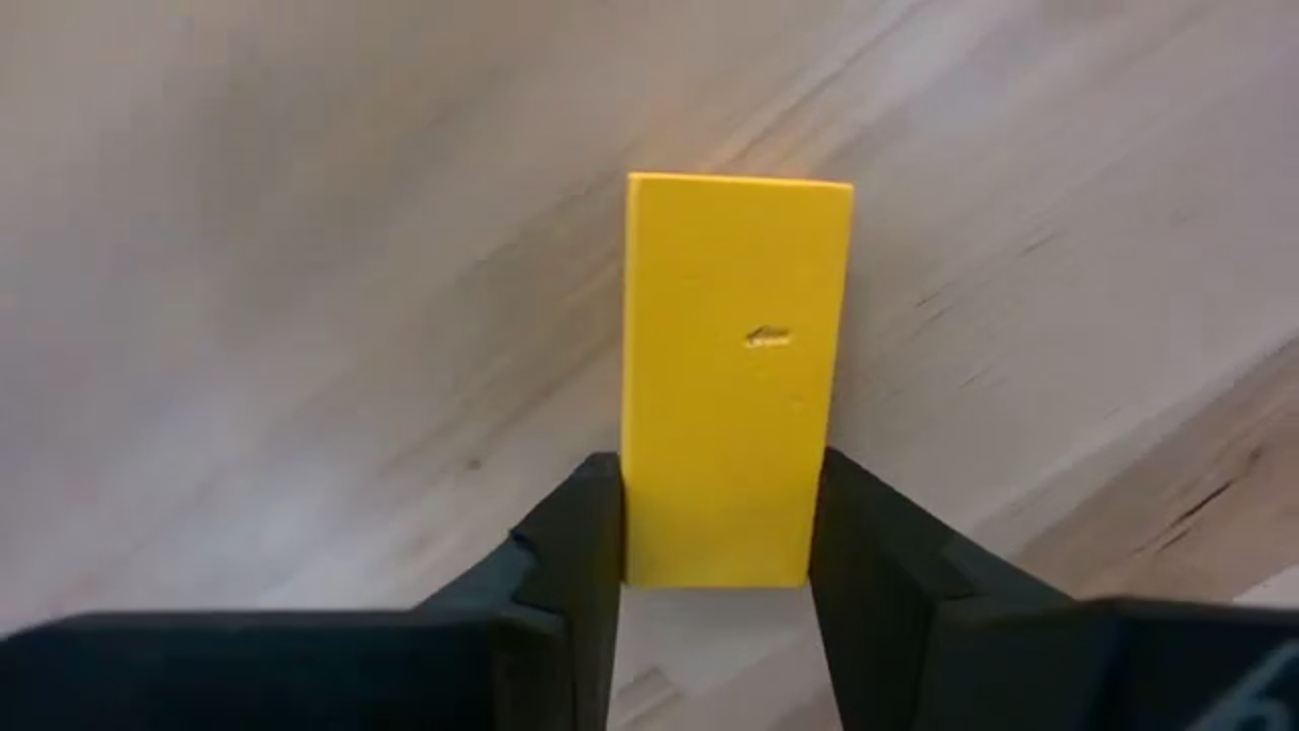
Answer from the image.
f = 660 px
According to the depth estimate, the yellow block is 8.9 cm from the camera.
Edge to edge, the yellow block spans 2.8 cm.
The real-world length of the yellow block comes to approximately 5.8 cm.
